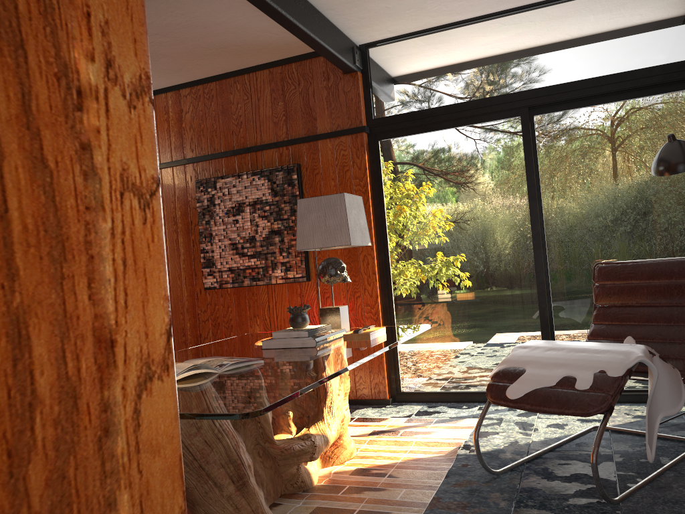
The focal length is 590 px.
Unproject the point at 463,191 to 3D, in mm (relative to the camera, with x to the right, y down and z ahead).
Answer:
(825, -448, 4029)

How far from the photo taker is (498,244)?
3948mm

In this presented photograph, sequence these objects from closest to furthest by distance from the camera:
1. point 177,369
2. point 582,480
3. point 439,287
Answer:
1. point 177,369
2. point 582,480
3. point 439,287

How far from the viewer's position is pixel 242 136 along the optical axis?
4582 millimetres

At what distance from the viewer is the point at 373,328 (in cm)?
291

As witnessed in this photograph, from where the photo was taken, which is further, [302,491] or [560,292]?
[560,292]

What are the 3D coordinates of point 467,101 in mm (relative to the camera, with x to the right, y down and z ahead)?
(845, -1047, 3995)

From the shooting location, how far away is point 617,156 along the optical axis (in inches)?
146

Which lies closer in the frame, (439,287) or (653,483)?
(653,483)

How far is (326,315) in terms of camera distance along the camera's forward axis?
318cm

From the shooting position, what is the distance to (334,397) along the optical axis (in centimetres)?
291

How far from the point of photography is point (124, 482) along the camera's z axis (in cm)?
38

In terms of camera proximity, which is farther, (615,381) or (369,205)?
(369,205)

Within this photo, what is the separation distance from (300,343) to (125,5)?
2337 millimetres

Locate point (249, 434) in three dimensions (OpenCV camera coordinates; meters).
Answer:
(-0.37, 0.71, 2.36)

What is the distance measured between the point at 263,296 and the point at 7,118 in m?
4.24

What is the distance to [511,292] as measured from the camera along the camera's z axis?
12.9ft

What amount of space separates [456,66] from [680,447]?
104 inches

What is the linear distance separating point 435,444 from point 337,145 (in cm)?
220

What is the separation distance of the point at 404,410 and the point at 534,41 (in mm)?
2564

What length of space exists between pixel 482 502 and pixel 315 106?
298cm

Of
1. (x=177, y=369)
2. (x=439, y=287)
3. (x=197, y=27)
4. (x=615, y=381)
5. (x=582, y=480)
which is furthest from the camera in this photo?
(x=439, y=287)

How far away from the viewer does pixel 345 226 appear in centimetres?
304
